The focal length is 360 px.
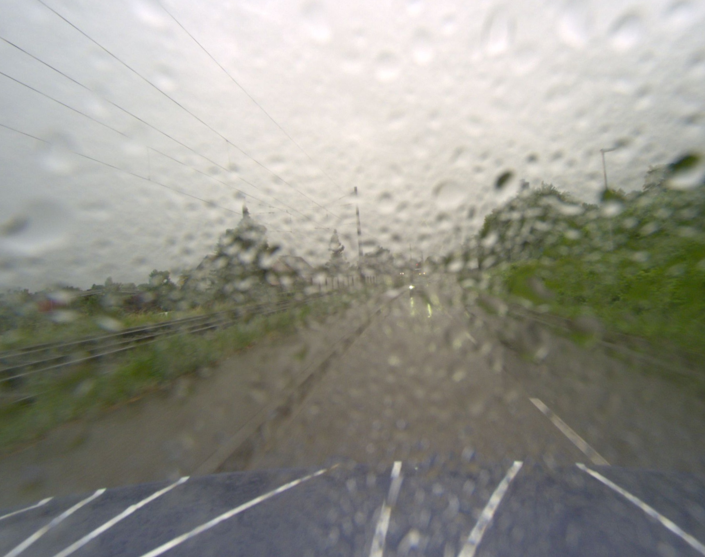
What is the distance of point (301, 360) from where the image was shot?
718cm

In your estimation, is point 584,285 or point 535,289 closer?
point 584,285

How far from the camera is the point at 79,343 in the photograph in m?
13.6

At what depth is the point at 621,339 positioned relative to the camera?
716 cm

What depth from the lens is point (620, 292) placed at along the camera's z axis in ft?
30.3

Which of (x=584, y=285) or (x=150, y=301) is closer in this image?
(x=584, y=285)

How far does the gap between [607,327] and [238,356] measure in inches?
335

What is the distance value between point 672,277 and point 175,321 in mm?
20591

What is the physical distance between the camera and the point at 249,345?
27.2 feet

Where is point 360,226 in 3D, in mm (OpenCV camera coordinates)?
(841, -4053, 28104)

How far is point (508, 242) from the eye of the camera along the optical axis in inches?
2149

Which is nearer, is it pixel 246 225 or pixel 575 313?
pixel 575 313

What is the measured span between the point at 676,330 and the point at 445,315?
9508mm

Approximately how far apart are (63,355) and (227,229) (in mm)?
23129

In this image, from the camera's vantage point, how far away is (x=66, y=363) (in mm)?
10192

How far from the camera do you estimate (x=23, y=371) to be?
33.0 ft

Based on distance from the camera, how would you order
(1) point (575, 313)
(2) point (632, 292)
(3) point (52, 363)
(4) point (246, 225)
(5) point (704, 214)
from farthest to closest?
1. (4) point (246, 225)
2. (5) point (704, 214)
3. (3) point (52, 363)
4. (1) point (575, 313)
5. (2) point (632, 292)

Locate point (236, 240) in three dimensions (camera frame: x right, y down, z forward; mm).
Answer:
(-9808, -3305, 32743)

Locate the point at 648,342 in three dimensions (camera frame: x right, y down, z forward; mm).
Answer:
(5875, 1276, 6302)

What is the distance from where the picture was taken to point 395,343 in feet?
29.8

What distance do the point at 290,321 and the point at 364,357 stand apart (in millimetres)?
3497

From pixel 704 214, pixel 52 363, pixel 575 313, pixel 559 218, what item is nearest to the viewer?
pixel 575 313

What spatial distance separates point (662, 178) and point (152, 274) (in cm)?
8290
